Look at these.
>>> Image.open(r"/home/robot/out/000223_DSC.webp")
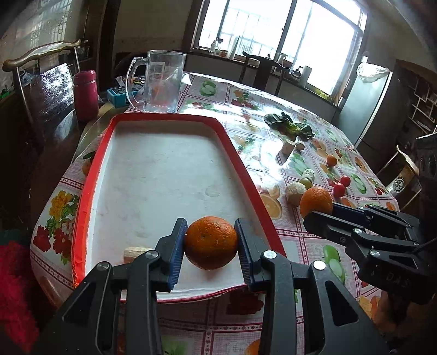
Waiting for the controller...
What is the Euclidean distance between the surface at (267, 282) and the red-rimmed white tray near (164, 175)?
Estimated: 7.8 inches.
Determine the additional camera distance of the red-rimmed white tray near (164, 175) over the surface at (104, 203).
The red-rimmed white tray near (164, 175) is farther by 2.1 inches.
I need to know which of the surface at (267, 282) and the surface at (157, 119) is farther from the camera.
I'd go with the surface at (157, 119).
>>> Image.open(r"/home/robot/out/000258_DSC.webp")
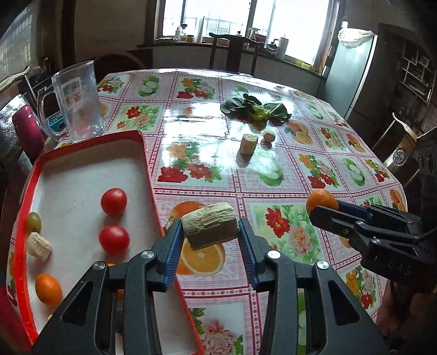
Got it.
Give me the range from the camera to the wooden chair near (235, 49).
The camera is 43.1 inches from the wooden chair near (235, 49).
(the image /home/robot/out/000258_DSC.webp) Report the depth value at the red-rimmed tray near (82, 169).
The depth is 8.3 inches.
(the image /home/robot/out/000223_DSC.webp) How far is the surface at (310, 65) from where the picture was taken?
The surface at (310, 65) sits about 50.8 inches away.
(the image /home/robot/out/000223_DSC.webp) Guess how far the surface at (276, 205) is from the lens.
Somewhere near 9.5 inches.
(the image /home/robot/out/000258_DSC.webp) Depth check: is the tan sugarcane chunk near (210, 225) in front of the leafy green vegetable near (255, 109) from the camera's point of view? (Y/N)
Y.
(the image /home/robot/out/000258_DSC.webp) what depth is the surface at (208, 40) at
That's 45.2 inches.
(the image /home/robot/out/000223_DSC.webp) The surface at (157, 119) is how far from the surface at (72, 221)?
9.3 inches or so.
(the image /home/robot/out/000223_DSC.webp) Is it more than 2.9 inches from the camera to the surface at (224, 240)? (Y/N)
Y.
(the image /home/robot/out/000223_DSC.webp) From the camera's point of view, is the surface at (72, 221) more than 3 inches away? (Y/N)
Y.
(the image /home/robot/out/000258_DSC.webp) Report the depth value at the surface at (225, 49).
The surface at (225, 49) sits about 44.3 inches away.
